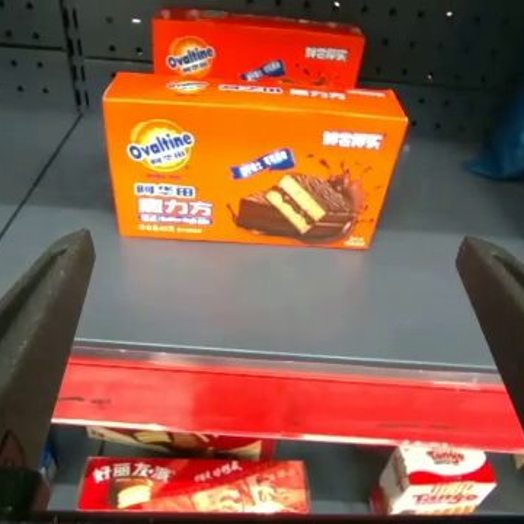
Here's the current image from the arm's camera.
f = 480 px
The longest visible dimension of the orange box at pixel (253,160) is 179 mm.
Edge to edge, the orange box at pixel (253,160) spans 105 mm.
The camera sees the orange box at pixel (253,160) at a depth of 299 mm.
